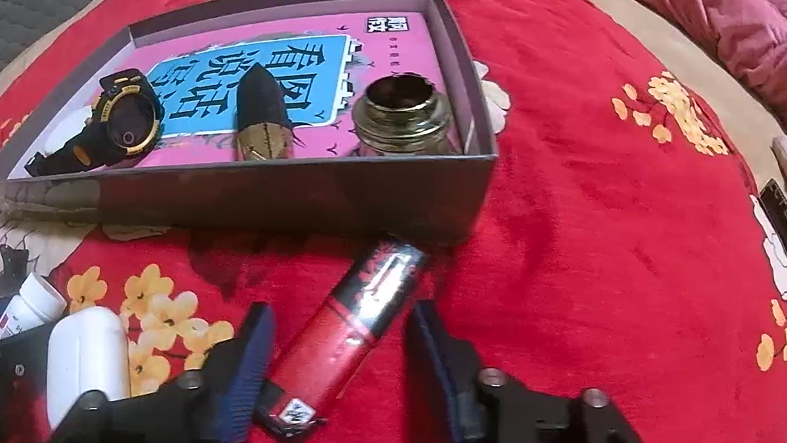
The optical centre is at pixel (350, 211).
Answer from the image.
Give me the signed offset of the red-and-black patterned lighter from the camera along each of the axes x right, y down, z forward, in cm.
(0.0, 3.3, 10.5)
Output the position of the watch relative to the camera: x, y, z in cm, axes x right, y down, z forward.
(-11.4, -4.8, 15.1)
